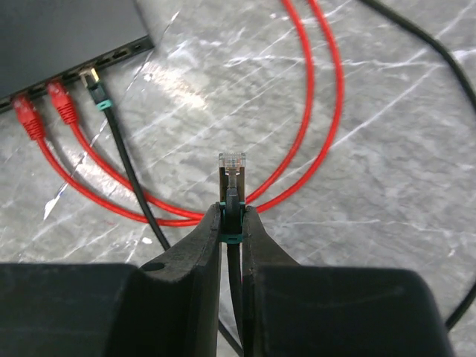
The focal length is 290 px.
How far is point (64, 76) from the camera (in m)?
0.226
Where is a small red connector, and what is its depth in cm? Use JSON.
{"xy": [62, 100], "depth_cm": 23.0}
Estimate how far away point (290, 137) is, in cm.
26.2
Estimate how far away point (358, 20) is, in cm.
25.9
